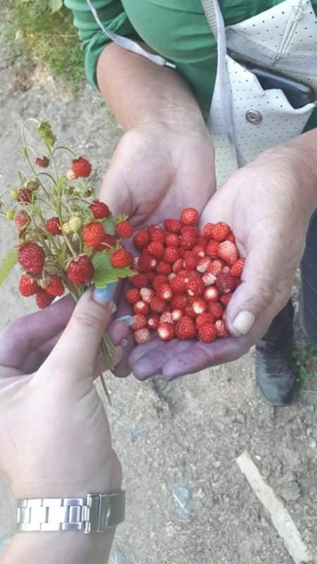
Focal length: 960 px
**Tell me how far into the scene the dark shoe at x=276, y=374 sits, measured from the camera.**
The depth is 160.4 cm.

